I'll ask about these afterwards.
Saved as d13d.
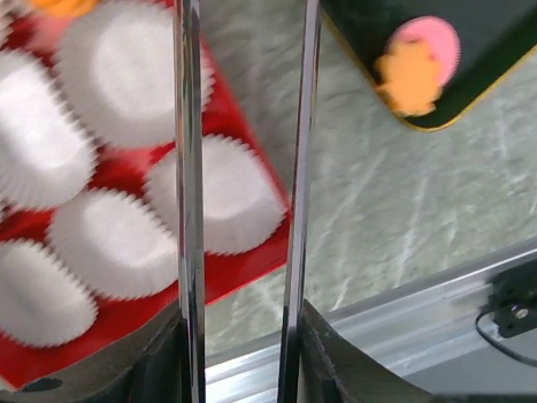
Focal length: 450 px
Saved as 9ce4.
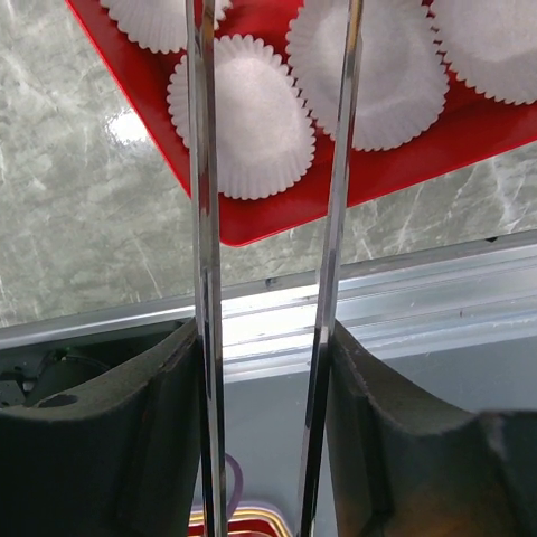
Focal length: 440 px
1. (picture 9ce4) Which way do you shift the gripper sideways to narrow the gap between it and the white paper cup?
Right
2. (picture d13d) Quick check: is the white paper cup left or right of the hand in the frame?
Left
